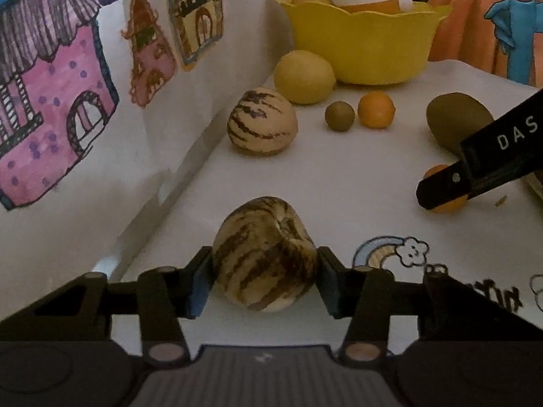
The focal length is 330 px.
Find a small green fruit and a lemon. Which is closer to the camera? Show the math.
Small green fruit: at (339, 116), depth ~ 27.9 cm
Lemon: at (304, 76), depth ~ 31.0 cm
Comparison: 27.9 < 31.0
Closer to the camera: small green fruit
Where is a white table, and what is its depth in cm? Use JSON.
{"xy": [352, 177], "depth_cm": 23.5}
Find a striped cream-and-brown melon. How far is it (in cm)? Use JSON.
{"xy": [264, 258], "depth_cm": 12.2}
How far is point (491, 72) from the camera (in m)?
0.615
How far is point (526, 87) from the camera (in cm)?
38.7
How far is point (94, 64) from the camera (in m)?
0.124
